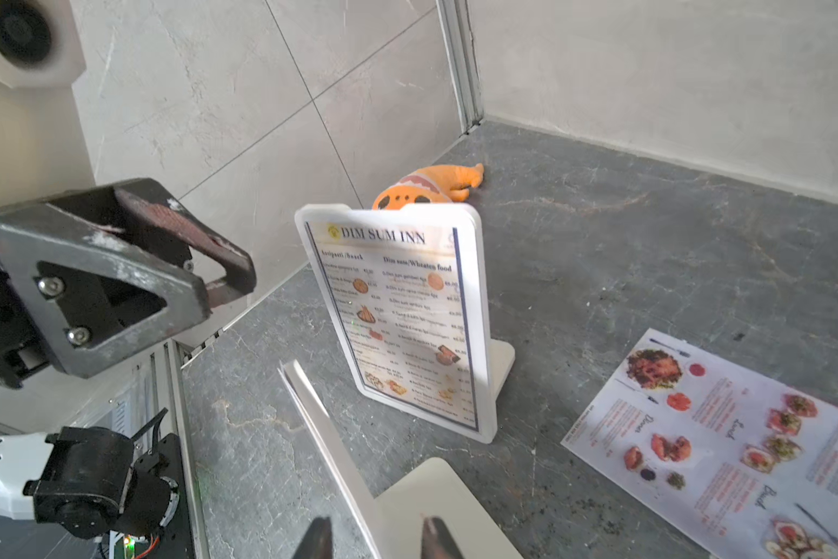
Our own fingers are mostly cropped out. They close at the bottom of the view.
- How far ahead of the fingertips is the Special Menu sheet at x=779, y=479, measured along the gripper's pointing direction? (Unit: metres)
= 0.125
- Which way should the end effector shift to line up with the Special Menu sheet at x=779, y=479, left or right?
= right
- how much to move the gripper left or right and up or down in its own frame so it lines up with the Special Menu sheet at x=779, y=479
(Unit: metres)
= 0.282 to the right, 0.118 down
